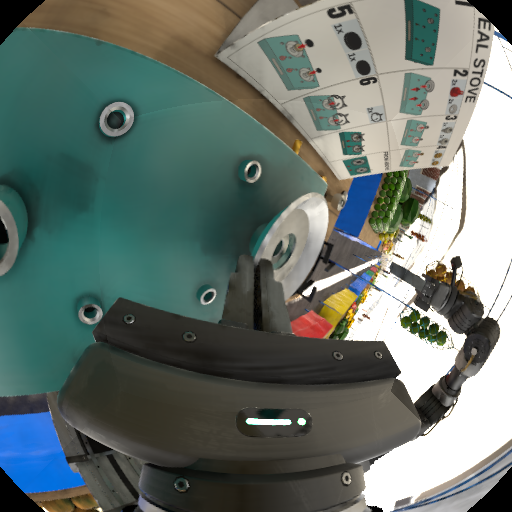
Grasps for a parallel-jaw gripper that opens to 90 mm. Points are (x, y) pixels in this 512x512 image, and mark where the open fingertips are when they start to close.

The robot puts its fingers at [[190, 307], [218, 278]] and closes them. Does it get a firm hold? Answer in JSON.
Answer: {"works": true}

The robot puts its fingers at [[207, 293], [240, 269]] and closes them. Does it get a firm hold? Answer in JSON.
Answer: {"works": false, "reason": "finger_hits_object"}

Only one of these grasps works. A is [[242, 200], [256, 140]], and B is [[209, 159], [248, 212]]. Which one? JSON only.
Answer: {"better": "A", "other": "misses"}

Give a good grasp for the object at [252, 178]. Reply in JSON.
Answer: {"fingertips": [[241, 193], [254, 147]]}

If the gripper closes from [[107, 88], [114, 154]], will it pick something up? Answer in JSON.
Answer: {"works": true}

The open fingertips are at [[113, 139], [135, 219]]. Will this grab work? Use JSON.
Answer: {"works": false, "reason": "finger_hits_object"}

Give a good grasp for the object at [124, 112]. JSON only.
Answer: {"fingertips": [[92, 96], [138, 145]]}

